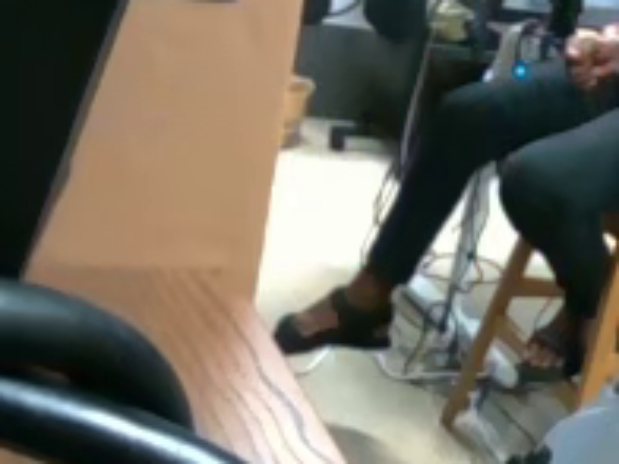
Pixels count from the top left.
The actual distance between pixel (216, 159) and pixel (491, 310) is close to 156.3 centimetres.
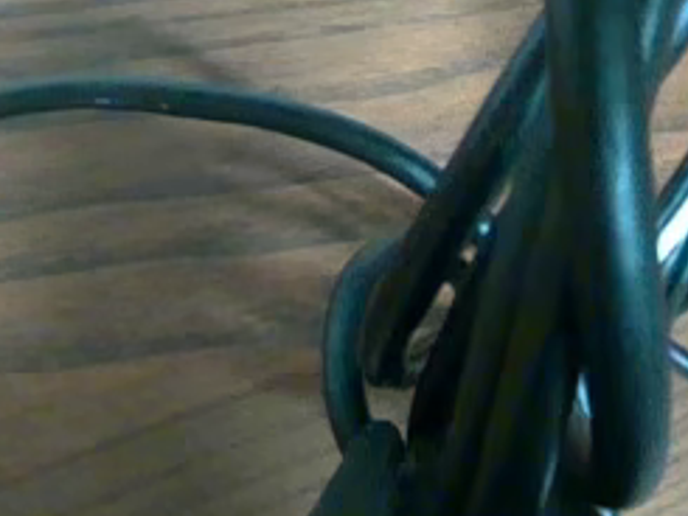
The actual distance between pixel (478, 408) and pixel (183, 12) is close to 14.2 centimetres.
